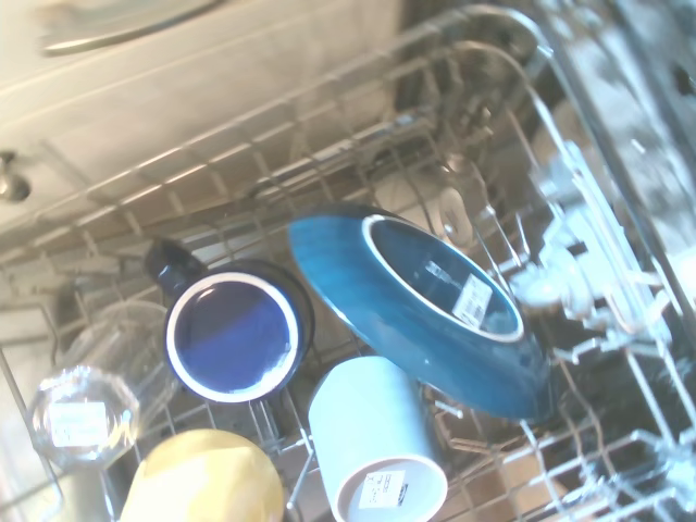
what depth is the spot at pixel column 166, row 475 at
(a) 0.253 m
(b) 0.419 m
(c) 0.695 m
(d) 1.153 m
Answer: b
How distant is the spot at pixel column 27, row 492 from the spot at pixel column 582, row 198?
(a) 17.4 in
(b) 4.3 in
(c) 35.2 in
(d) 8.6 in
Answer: a
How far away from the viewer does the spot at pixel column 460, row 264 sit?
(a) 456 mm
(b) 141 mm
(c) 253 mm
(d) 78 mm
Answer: a
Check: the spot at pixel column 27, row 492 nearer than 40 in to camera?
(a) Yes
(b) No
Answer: a
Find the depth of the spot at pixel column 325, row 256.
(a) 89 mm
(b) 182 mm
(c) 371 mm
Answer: c
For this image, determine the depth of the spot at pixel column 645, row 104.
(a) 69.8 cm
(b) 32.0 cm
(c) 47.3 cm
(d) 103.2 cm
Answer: b
